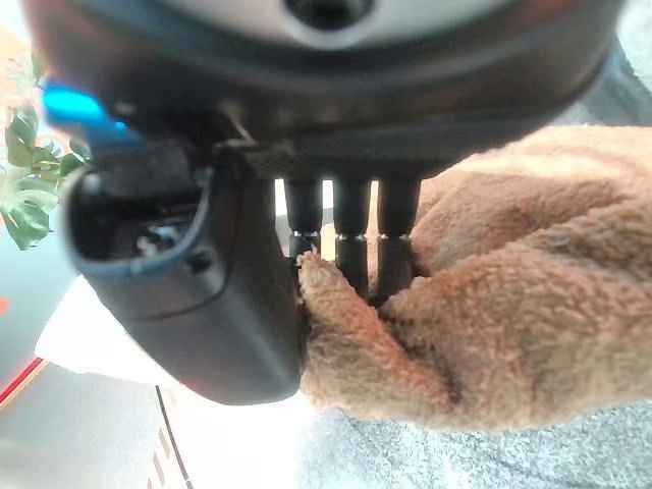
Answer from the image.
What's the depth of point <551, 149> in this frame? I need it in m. Around 0.114 meters
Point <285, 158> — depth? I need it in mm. Around 65 millimeters
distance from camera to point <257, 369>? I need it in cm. Around 7.2 centimeters
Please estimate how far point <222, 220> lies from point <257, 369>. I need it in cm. Around 3.8 centimeters
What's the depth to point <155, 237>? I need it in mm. Around 50 millimeters
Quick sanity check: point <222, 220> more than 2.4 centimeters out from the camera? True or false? True
